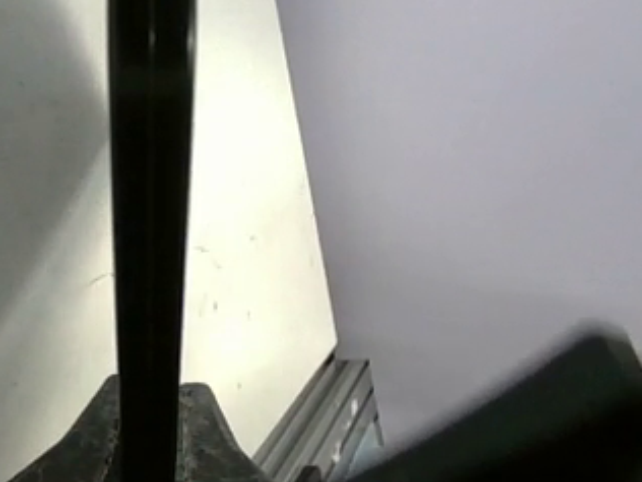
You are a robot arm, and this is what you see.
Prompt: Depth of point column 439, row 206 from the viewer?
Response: roughly 73.4 cm

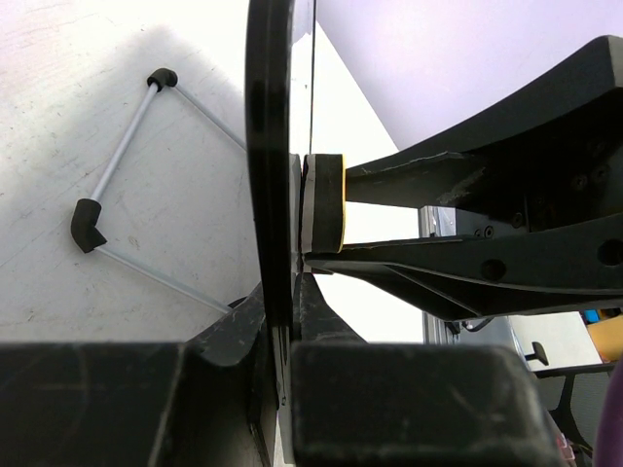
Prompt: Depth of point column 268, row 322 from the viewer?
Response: roughly 9.1 cm

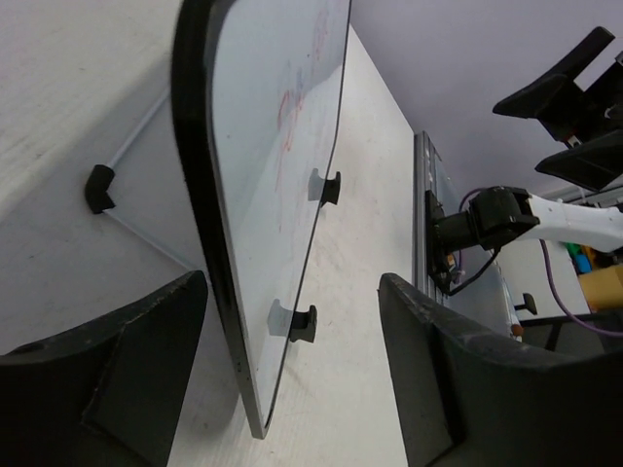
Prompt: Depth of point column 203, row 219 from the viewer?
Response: roughly 7.7 cm

